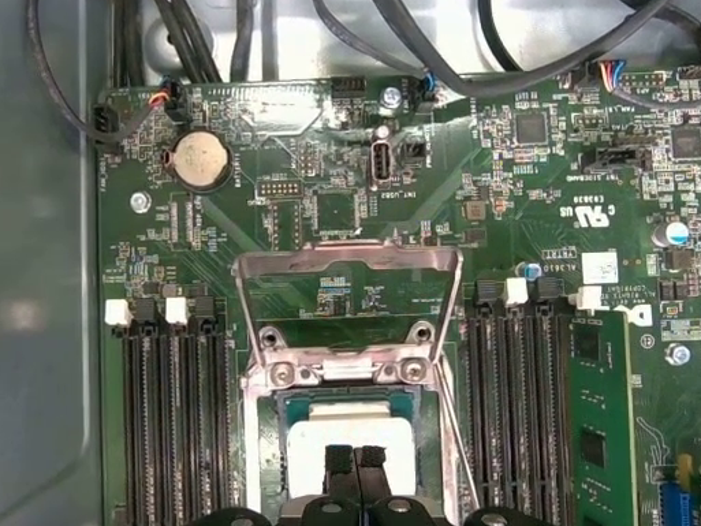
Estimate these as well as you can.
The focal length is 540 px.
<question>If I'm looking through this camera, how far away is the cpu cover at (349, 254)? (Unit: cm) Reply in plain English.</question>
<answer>From the lens, the cpu cover at (349, 254) is about 19.7 cm away.</answer>
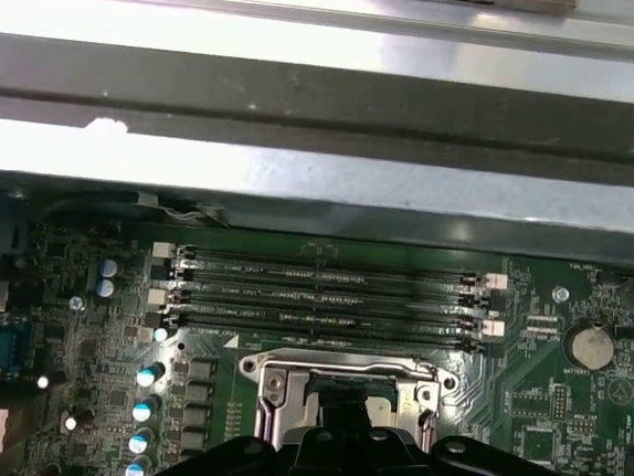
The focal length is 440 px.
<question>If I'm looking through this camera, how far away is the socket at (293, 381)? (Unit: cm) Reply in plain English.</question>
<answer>From the lens, the socket at (293, 381) is about 19.6 cm away.</answer>
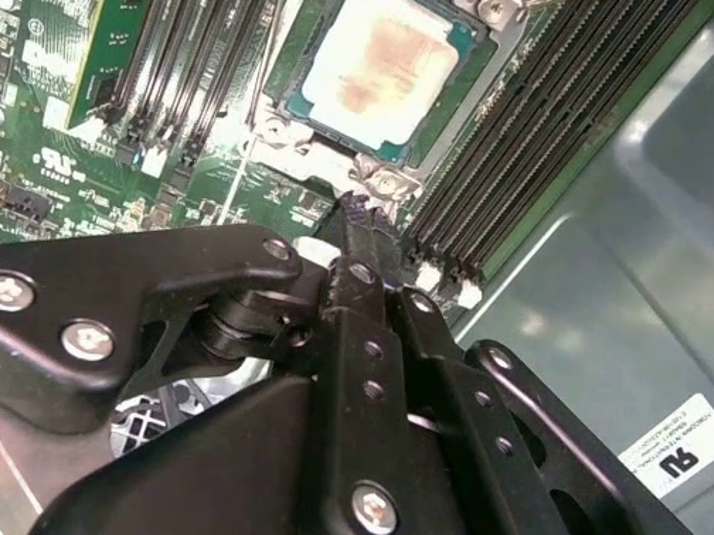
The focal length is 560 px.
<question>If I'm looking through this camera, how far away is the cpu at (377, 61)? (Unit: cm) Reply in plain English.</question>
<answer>From the lens, the cpu at (377, 61) is about 18.9 cm away.</answer>
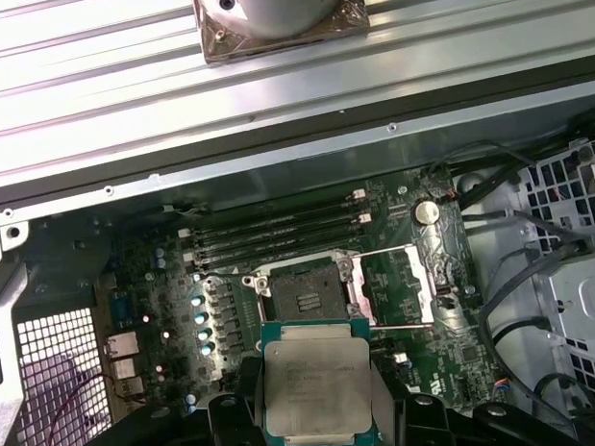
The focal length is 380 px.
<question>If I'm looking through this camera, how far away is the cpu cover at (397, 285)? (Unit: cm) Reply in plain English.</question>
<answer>From the lens, the cpu cover at (397, 285) is about 32.1 cm away.</answer>
